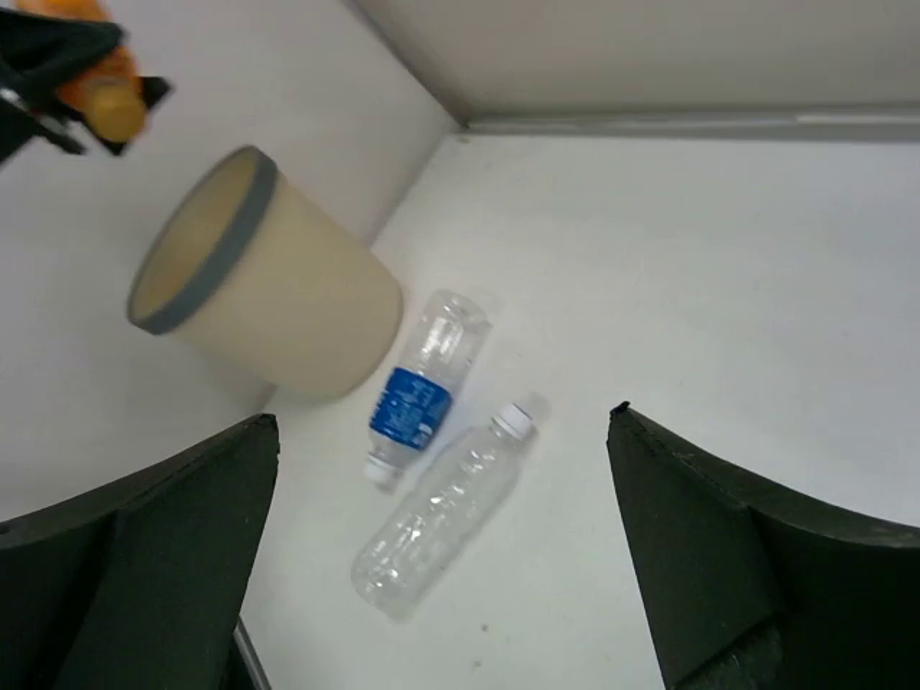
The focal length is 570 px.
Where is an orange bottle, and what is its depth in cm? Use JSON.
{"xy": [104, 92], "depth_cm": 44.8}
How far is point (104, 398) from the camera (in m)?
0.755
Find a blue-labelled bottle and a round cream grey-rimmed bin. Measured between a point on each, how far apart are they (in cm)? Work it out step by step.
Blue-labelled bottle: pixel (442, 348), depth ≈ 59.7 cm
Round cream grey-rimmed bin: pixel (250, 273), depth ≈ 57.1 cm
Difference across the image ≈ 20.6 cm
Depth difference = 59.7 - 57.1 = 2.6 cm
Distance = √(difference across the image² + depth difference²) = √(20.6² + 2.6²) = 20.8 cm
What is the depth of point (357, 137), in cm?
84.8
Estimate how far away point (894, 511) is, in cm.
32.3
